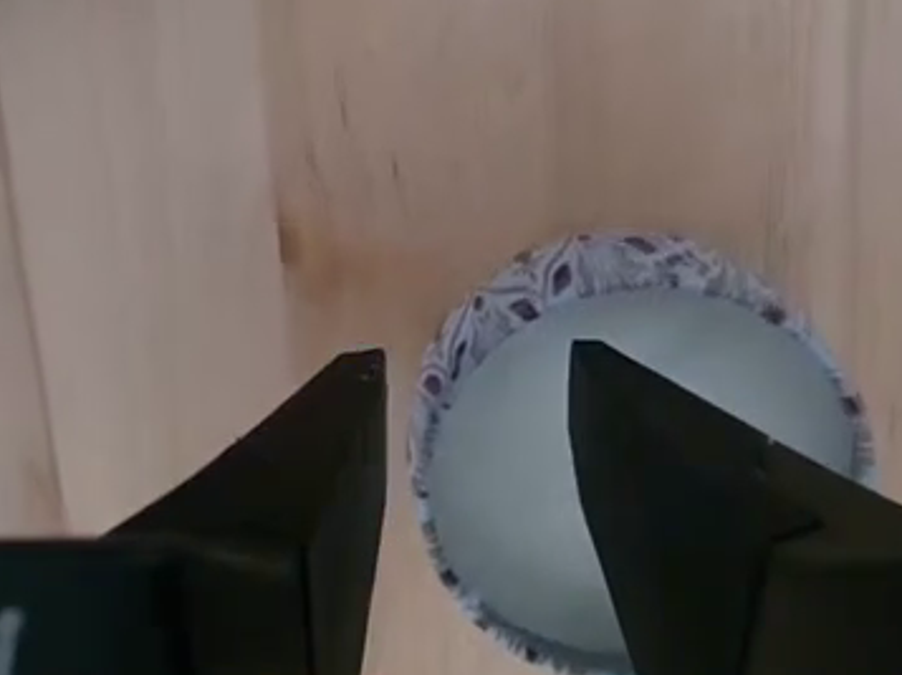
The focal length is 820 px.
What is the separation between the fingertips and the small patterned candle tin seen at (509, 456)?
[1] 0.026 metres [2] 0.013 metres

2

